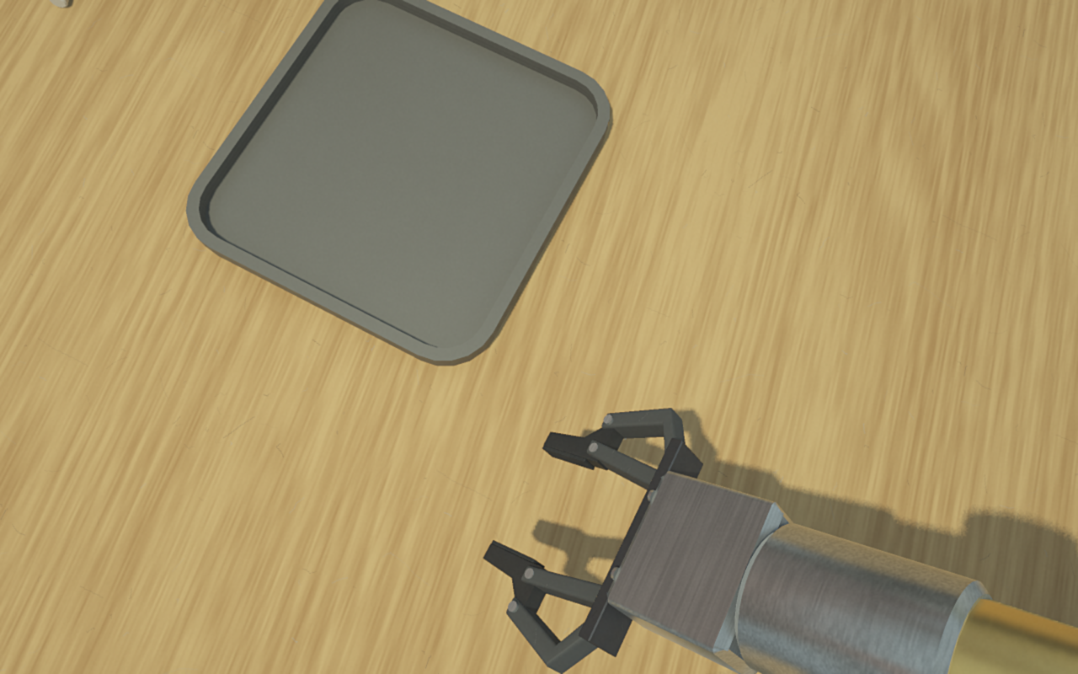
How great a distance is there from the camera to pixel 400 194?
495mm

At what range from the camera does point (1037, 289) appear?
489 millimetres

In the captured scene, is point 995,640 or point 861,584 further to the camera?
point 861,584

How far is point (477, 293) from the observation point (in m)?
0.48

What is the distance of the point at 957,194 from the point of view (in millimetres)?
507

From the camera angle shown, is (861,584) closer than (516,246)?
Yes

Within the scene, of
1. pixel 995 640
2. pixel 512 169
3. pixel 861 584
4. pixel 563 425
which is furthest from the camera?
pixel 512 169

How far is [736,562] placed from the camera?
10.69 inches

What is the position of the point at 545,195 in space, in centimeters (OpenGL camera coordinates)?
(0.4, 9.2, -49.7)

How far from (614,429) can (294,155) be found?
11.47 inches

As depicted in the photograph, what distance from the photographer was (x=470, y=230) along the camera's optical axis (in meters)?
0.49

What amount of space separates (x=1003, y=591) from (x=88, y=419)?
53.9cm

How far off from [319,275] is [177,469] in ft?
0.46

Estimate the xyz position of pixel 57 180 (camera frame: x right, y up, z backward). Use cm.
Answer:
(-31.0, 10.1, -49.6)

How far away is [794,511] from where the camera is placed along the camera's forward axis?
44.9 cm

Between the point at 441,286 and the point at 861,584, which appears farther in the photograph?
the point at 441,286

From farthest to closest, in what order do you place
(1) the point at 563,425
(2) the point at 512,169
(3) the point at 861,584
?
1. (2) the point at 512,169
2. (1) the point at 563,425
3. (3) the point at 861,584

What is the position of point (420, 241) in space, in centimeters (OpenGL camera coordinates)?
(-7.5, 6.0, -48.7)

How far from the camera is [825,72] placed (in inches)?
20.86

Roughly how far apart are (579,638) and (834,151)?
1.210 feet

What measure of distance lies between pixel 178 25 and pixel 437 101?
190 millimetres

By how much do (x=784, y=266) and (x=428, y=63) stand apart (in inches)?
10.72

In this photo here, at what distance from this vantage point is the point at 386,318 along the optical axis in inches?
18.60
